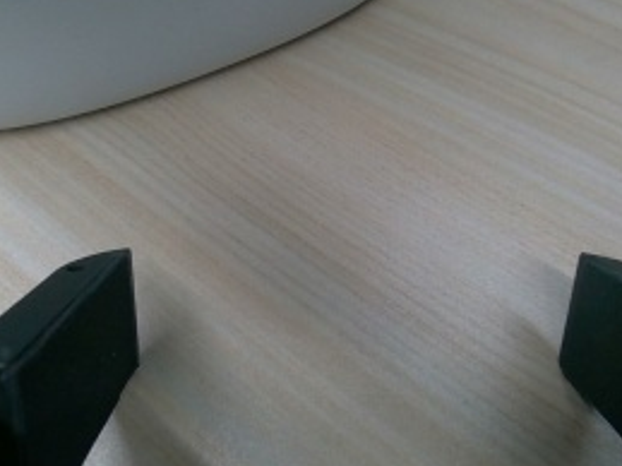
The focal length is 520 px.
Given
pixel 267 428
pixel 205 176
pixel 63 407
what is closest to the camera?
pixel 63 407

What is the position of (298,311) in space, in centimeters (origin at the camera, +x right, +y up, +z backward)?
(-0.3, -1.7, -11.1)

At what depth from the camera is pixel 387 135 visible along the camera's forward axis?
134mm

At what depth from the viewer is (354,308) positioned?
0.112 metres

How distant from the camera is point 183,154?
13.0cm

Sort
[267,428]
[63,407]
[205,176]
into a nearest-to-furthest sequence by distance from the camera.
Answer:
[63,407] < [267,428] < [205,176]

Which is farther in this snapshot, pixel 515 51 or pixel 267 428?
pixel 515 51

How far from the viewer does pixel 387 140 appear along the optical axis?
13.3 cm

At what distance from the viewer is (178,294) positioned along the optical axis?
11.3 cm

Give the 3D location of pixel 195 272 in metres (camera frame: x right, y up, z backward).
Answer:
(-0.026, -0.009, -0.115)

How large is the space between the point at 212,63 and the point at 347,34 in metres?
0.041

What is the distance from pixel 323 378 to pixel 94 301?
50 millimetres

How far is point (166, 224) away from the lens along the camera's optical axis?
121 mm

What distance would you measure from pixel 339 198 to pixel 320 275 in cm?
2.1

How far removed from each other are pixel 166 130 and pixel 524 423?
4.17 inches

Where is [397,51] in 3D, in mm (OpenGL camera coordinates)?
(24, 51, -148)

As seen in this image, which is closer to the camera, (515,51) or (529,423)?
(529,423)

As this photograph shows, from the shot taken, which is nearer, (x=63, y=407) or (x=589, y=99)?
(x=63, y=407)

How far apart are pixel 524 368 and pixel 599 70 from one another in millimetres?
89

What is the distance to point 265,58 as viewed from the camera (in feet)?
0.479

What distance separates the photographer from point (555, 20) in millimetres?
155

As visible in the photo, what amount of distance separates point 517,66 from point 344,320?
8.9 cm

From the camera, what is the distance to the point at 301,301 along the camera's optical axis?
0.112 metres
